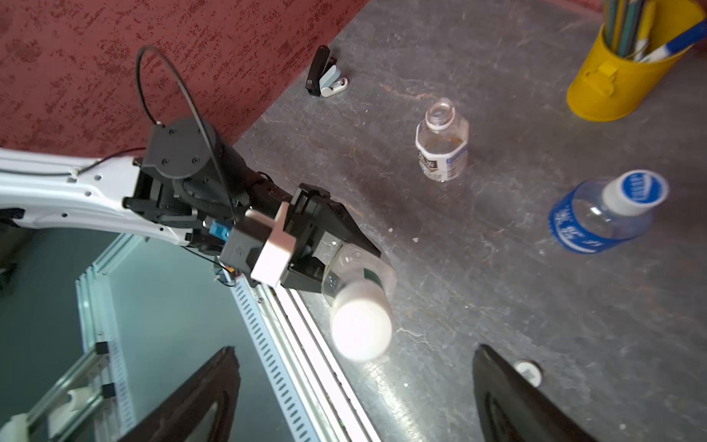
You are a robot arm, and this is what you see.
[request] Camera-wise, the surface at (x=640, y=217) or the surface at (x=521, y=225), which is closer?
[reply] The surface at (x=640, y=217).
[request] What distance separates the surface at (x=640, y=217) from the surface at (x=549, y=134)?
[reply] 0.251 m.
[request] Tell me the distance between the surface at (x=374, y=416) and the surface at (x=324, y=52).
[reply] 0.691 m.
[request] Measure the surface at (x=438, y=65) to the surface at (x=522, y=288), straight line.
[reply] 0.427 m.
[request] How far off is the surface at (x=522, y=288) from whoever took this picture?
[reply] 0.390 m.
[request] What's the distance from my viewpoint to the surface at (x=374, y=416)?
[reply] 0.418 m.
